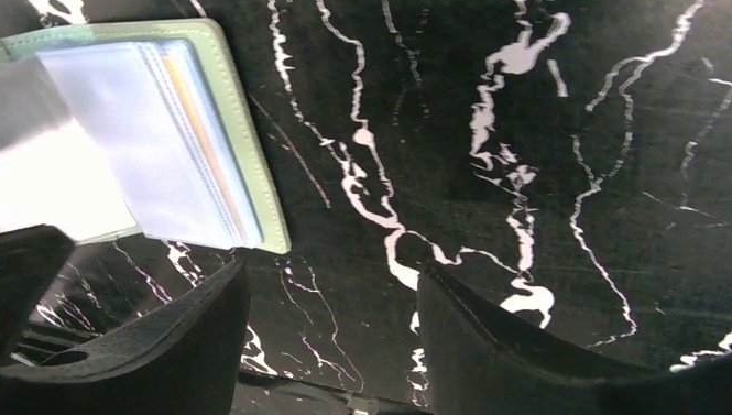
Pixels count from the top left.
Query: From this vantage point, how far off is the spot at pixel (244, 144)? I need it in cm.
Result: That's 17.8 cm.
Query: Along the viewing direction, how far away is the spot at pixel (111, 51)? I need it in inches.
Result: Close to 6.3 in.
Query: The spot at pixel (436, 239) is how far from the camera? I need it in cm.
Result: Roughly 18.6 cm from the viewpoint.
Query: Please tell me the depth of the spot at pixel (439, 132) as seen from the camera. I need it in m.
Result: Somewhere near 0.155 m.
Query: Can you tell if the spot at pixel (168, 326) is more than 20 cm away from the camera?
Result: no
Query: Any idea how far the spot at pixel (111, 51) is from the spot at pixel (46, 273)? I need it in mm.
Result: roughly 78 mm
